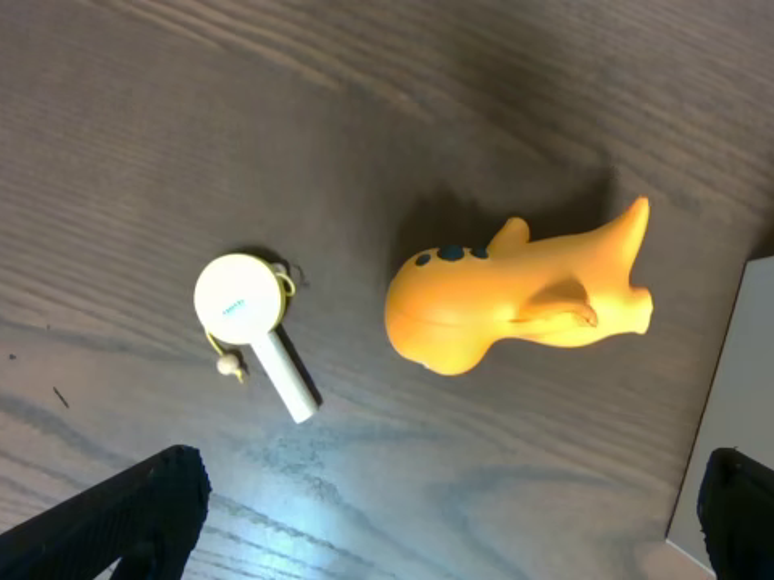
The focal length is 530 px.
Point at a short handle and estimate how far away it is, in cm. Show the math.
Location: (268, 347)
Edges: (263, 338), (309, 417)
Apparent size = √((309 − 263)² + (417 − 338)²) = 91 px
Actual size ≈ 5.1 cm
Depth = focal length × actual size ÷ apparent size = 530 × 5.1 ÷ 91 = 29.7 cm
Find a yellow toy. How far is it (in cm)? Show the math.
Location: (540, 290)
Edges: (386, 318), (633, 263)
Apparent size = √((633 − 386)² + (318 − 263)²) = 253 px
Actual size ≈ 13.1 cm
Depth = focal length × actual size ÷ apparent size = 530 × 13.1 ÷ 253 = 27.4 cm
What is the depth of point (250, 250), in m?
0.308
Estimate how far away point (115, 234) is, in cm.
30.0
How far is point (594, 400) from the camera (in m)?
0.323
